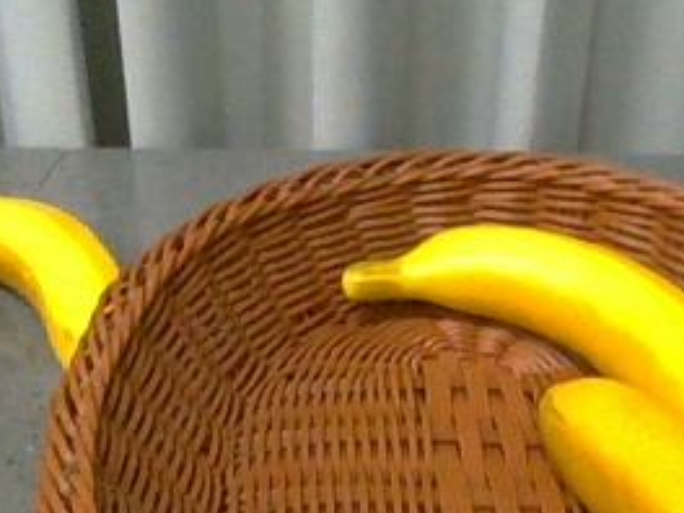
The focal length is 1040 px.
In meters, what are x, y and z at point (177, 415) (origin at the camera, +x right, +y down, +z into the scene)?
(-0.054, 0.052, 0.332)

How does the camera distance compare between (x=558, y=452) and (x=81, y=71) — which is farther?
(x=81, y=71)

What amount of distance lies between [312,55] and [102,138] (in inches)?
5.60

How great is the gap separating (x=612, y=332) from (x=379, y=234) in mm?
108

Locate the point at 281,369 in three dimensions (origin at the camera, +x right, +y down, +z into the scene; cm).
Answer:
(-2.3, 4.3, 39.3)

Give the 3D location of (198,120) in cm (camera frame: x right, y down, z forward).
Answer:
(-9.1, -8.5, 65.8)

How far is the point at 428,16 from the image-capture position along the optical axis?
65.0cm

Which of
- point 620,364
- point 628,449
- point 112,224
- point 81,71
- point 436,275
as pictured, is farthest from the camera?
point 81,71

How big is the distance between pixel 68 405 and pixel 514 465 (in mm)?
151

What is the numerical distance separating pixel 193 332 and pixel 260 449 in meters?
0.048

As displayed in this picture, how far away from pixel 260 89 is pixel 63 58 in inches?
4.86

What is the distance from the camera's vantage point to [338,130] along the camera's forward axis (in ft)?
2.132

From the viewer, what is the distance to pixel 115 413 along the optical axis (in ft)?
0.964

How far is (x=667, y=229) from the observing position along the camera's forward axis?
407 millimetres

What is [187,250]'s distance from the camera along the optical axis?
367 millimetres

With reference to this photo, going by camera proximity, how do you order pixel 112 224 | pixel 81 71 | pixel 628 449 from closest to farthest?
pixel 628 449, pixel 112 224, pixel 81 71

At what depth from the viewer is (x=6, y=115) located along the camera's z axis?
66.2 centimetres

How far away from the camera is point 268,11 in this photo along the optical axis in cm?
64.5

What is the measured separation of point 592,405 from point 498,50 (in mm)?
358

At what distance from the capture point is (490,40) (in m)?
0.646

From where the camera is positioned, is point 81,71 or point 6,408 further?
point 81,71

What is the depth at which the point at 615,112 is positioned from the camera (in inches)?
26.79

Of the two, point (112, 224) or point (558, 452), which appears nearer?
point (558, 452)
